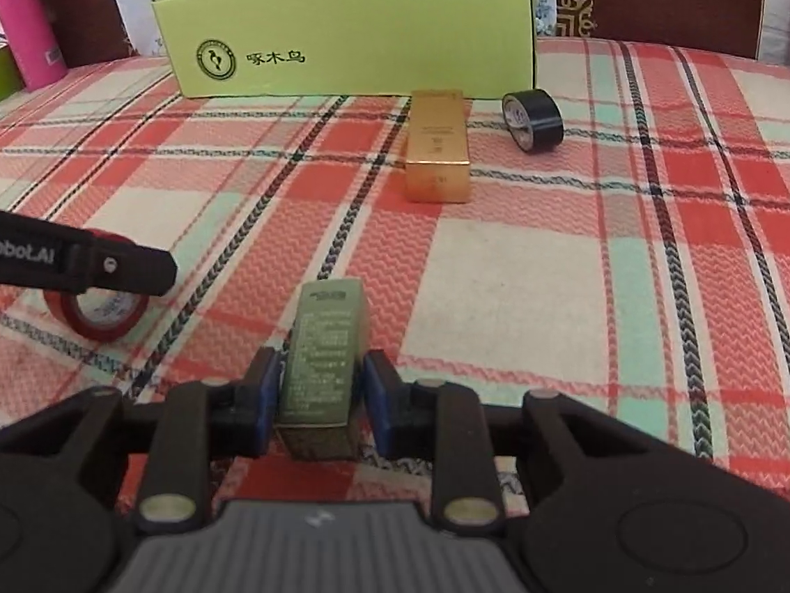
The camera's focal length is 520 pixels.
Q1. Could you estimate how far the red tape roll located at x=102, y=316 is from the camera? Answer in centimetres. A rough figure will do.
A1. Roughly 20 centimetres.

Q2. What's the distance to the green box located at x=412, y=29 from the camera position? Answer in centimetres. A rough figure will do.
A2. Roughly 31 centimetres.

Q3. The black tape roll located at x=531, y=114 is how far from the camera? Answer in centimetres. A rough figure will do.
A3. Roughly 26 centimetres.

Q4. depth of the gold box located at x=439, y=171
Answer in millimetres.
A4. Roughly 239 millimetres.

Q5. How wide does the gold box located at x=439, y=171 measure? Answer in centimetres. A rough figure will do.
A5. Roughly 3 centimetres.

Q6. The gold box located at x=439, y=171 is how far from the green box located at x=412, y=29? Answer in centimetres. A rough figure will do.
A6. Roughly 12 centimetres.

